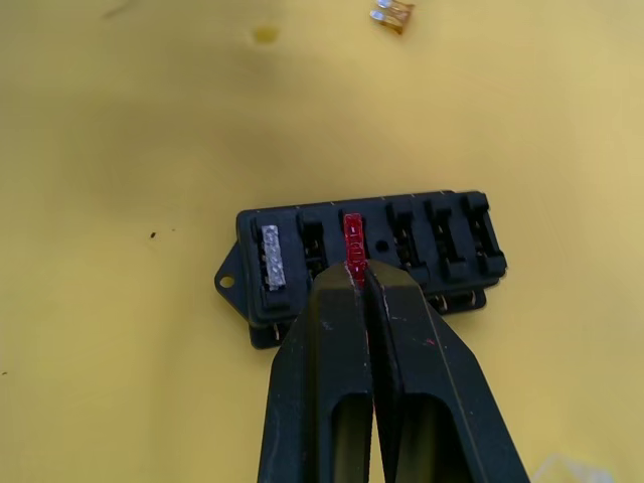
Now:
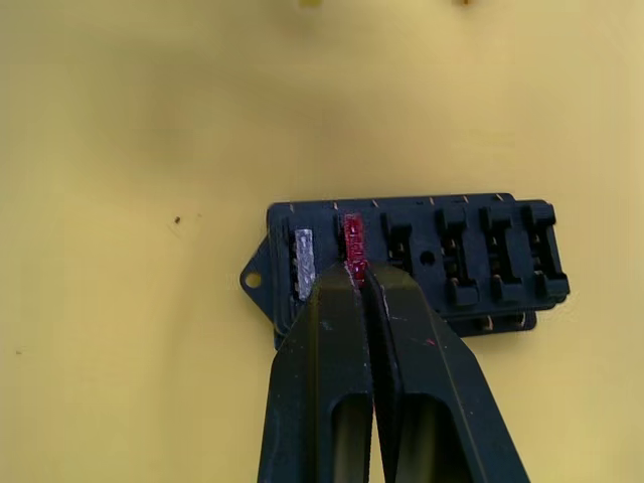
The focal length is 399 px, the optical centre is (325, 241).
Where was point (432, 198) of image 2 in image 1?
[383, 197]
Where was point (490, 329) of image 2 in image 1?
[445, 309]
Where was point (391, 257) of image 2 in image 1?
hidden
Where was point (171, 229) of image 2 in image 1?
[148, 244]
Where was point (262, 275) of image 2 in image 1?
[235, 275]
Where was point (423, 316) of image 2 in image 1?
on the gripper
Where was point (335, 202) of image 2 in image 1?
[297, 205]
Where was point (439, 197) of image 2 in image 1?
[389, 197]
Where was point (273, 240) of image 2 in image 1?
[243, 243]
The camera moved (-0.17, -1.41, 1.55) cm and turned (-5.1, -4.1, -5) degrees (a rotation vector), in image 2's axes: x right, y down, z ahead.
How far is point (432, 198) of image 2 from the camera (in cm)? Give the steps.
In image 1: (383, 197)
Lens distortion: small
Without the rotation = (383, 197) rotated by (5.1, 4.1, 5) degrees = (419, 166)
Parallax in y = 166 - 198 = -32 px
Pixels from centre = 166 - 241 = -75 px
Depth = (focal length * move down - pixels from centre * move ahead) / parallax = (399 * (-1.41) - (-75) * 1.55) / (-32) = (-562.59 - (-116.25)) / (-32) = -446.34 / (-32) = 13.9 cm
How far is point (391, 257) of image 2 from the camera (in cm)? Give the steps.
In image 1: hidden, so can't triangulate
Estimated depth ~ 12.8 cm
